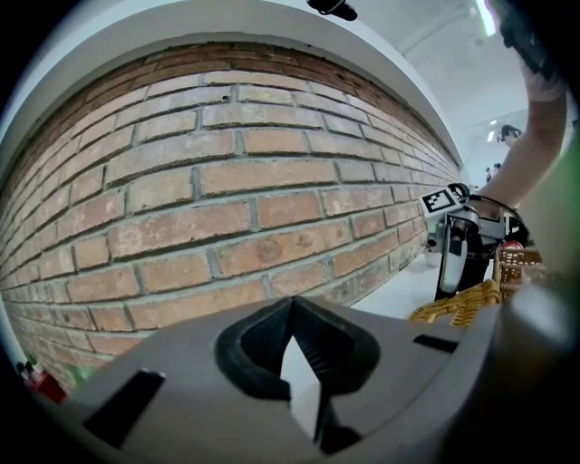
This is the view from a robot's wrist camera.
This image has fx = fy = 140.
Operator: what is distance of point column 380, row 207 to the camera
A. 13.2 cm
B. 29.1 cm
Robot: B. 29.1 cm
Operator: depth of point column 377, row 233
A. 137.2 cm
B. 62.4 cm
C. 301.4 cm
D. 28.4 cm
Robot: D. 28.4 cm
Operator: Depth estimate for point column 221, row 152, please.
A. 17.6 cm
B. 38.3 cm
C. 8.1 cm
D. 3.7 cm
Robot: A. 17.6 cm
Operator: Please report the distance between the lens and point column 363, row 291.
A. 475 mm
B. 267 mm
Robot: B. 267 mm
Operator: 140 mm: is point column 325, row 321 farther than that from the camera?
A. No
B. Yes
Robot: A. No
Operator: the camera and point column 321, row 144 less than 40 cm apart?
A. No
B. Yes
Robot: B. Yes
